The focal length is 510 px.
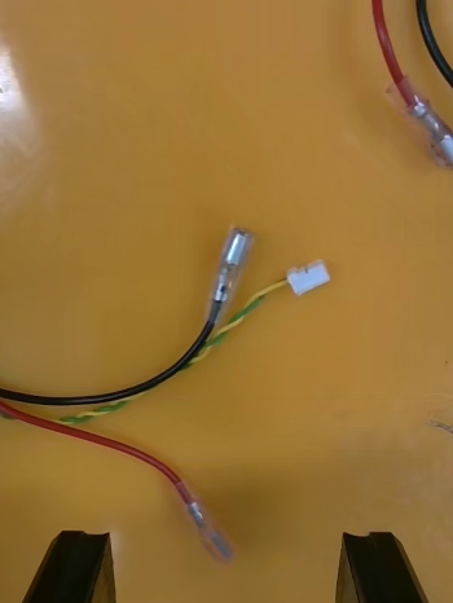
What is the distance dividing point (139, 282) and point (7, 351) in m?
0.04

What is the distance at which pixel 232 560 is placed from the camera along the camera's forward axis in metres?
0.14

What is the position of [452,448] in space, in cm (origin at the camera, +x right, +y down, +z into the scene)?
(5.7, 3.7, 12.9)

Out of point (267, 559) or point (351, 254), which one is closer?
point (351, 254)

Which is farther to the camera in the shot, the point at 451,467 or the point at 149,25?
the point at 451,467

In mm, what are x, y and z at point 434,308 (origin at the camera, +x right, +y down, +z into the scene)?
(49, 2, 119)

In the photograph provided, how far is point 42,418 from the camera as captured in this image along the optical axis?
0.420 ft

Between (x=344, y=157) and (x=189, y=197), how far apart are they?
0.04 meters

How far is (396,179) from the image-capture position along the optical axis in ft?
0.37

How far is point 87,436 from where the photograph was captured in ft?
0.42

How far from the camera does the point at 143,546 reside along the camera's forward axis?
13.8 cm

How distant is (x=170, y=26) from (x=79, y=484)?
0.367 ft

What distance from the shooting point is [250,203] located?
0.11 metres

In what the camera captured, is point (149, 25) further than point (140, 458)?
No

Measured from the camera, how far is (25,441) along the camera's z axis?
0.426 feet

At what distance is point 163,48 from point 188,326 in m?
0.06

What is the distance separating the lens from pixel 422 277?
0.386ft

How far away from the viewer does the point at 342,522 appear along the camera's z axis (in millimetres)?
136

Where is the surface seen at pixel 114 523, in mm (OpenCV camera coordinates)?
(-30, 59, 136)

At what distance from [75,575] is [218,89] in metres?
0.10

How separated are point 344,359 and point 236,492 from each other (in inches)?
1.80
